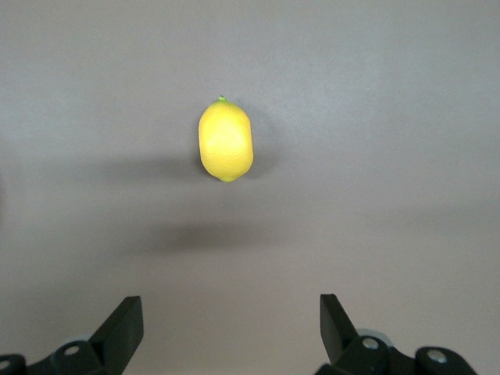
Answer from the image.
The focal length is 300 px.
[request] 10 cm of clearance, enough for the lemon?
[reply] yes
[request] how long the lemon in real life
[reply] around 9.9 cm
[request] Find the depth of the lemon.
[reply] around 30.9 cm
